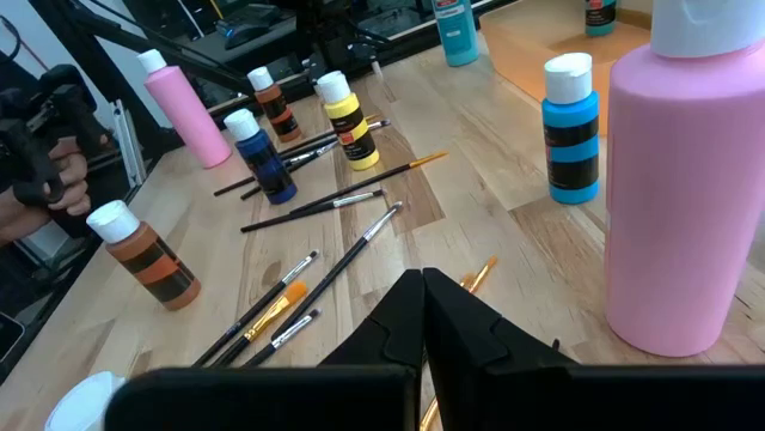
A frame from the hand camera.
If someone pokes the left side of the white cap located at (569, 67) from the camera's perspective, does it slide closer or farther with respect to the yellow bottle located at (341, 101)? farther
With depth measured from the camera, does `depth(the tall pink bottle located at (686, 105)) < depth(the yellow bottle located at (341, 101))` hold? yes
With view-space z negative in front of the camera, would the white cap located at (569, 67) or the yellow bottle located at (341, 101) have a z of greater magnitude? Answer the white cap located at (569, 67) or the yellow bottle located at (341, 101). the yellow bottle
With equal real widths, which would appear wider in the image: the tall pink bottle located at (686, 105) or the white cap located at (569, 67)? the tall pink bottle
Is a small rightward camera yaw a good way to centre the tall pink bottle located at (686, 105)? yes
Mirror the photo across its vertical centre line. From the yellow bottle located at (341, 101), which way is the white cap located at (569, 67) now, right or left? left
